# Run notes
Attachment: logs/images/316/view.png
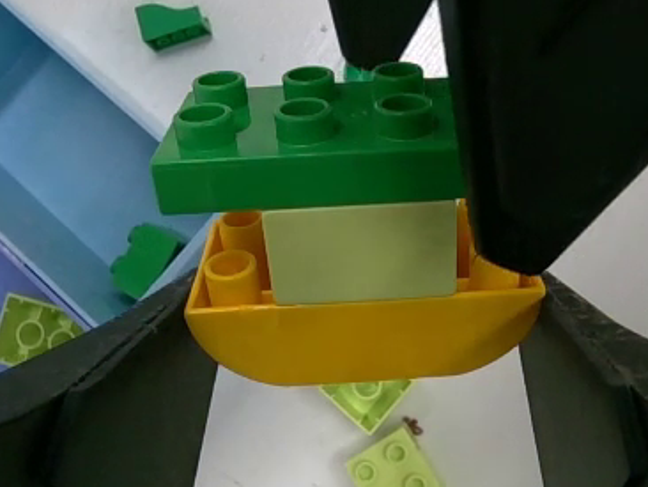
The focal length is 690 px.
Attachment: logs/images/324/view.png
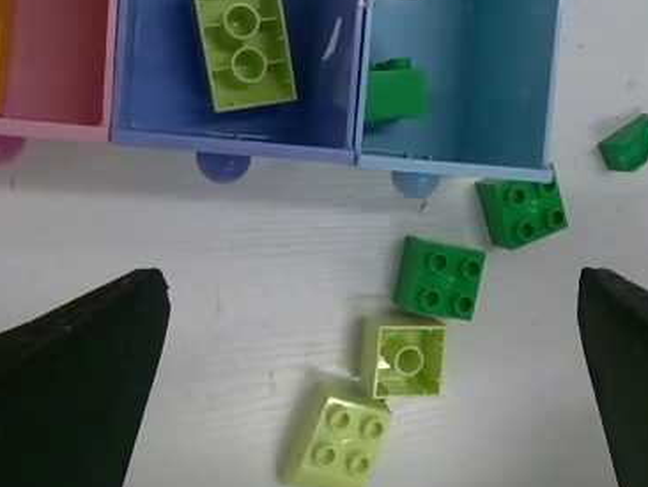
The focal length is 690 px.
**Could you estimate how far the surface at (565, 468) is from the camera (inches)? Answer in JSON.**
{"value_in": 13.8}

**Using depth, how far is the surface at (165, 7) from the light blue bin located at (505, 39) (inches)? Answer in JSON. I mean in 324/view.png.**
{"value_in": 5.3}

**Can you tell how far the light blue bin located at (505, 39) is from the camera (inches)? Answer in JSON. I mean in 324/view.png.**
{"value_in": 10.7}

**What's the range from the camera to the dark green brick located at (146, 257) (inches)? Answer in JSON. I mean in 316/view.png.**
{"value_in": 12.6}

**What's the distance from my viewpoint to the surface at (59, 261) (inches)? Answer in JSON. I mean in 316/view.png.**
{"value_in": 12.3}

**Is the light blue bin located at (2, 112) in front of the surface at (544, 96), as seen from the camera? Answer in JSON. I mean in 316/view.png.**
{"value": false}

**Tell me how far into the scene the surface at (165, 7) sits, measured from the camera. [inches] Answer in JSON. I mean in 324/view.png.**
{"value_in": 10.6}

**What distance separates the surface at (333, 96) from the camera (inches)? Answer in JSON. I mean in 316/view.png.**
{"value_in": 4.8}

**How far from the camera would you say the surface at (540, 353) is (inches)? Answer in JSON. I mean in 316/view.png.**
{"value_in": 4.8}

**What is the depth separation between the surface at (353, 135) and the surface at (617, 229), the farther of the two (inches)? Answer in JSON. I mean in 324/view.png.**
{"value_in": 4.5}

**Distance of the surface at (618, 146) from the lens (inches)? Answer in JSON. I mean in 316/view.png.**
{"value_in": 3.2}

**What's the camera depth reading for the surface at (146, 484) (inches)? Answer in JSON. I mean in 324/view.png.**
{"value_in": 11.8}

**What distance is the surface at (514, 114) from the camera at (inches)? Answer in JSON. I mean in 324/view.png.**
{"value_in": 10.4}

